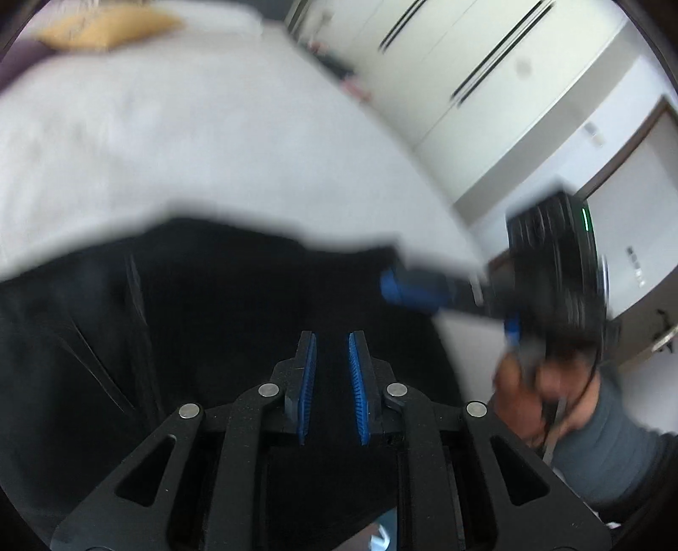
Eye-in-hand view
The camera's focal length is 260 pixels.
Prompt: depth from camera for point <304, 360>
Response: Point <304, 360> sits about 9.3cm away.

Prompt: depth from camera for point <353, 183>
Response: Point <353, 183> sits about 39.8cm away.

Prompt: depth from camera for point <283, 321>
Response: Point <283, 321> sits about 19.2cm away.

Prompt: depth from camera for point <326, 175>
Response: Point <326, 175> sits about 37.0cm away.

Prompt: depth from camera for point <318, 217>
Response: Point <318, 217> sits about 31.1cm away.

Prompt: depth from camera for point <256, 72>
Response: Point <256, 72> sits about 50.3cm away.

